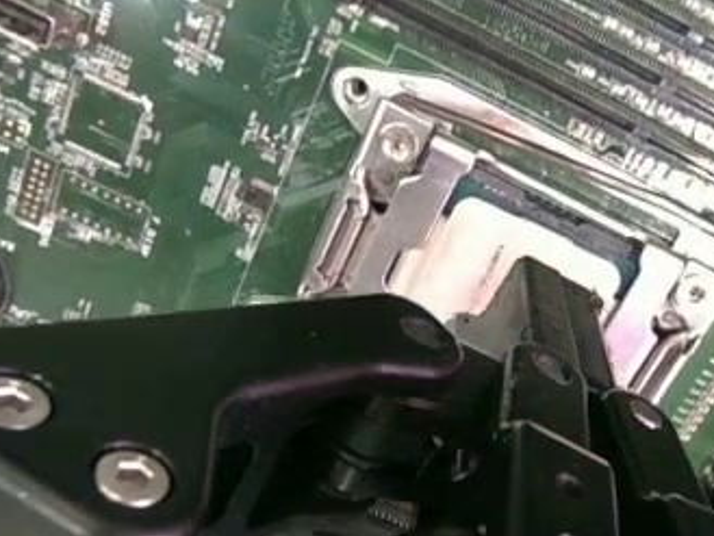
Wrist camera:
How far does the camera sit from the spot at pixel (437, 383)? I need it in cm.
11.0 centimetres

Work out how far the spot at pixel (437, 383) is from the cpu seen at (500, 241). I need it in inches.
2.9 inches

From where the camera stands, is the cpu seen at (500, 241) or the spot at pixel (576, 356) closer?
The spot at pixel (576, 356)

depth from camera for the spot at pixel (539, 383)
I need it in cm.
11.8 centimetres

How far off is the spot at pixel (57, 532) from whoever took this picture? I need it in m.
0.069 metres

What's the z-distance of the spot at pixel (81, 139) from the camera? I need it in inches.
7.8 inches

